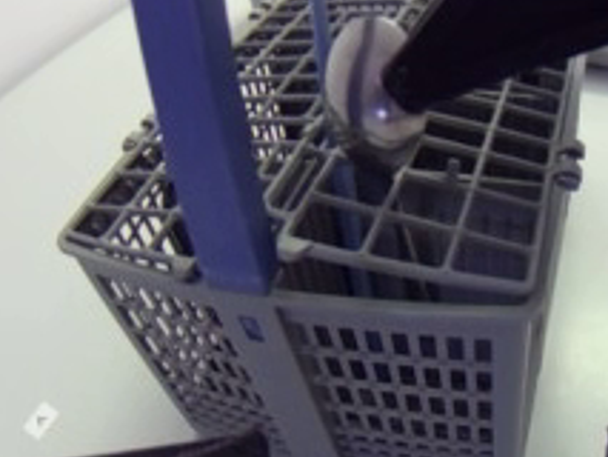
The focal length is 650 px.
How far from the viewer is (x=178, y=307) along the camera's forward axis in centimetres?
18.6

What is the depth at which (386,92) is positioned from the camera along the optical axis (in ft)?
0.473

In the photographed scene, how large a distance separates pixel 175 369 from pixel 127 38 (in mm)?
513

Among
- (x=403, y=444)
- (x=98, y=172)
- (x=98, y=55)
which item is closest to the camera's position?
(x=403, y=444)

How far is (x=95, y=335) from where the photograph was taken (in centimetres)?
33.5

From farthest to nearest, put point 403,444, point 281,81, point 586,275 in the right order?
point 586,275 > point 281,81 > point 403,444

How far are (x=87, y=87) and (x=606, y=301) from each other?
0.482 metres

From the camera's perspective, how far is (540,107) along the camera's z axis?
0.628ft

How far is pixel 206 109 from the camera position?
128 millimetres

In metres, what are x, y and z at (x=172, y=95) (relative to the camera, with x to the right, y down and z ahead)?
(-0.027, -0.027, 0.128)

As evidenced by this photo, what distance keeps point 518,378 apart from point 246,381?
8.2 centimetres

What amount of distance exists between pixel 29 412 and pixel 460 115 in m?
0.255

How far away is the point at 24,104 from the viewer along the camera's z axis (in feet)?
1.915

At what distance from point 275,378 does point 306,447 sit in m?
0.043

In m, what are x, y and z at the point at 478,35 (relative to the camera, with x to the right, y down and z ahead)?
(0.034, -0.040, 0.126)

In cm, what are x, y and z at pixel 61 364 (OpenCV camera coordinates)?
(-13.3, 6.8, 32.6)

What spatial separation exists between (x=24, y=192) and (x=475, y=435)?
0.399 metres

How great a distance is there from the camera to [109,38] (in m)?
0.653

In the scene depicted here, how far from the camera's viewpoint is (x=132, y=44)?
24.46 inches

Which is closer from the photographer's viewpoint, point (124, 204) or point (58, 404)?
point (124, 204)

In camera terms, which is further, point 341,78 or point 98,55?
point 98,55

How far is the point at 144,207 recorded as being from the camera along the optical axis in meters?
0.208

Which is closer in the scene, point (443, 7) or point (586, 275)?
point (443, 7)
